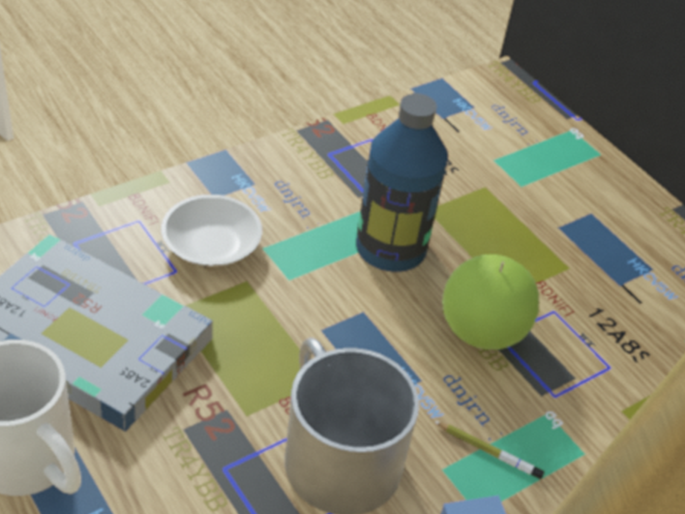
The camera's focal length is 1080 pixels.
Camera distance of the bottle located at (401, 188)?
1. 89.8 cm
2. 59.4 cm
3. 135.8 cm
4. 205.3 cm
1. 89.8 cm
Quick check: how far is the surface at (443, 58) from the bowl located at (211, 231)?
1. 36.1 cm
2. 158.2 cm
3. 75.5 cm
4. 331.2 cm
2. 158.2 cm
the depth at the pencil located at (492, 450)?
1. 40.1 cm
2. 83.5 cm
2. 83.5 cm
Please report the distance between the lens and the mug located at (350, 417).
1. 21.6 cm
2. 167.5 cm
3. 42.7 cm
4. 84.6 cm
4. 84.6 cm
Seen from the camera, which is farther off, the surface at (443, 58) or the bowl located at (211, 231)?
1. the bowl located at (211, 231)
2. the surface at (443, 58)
2. the surface at (443, 58)
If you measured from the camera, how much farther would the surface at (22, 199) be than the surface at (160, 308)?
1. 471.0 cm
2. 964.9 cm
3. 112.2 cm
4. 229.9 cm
3. 112.2 cm
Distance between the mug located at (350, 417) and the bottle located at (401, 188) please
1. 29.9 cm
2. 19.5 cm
2. 19.5 cm
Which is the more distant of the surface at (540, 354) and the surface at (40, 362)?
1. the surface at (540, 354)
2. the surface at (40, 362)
1. the surface at (540, 354)
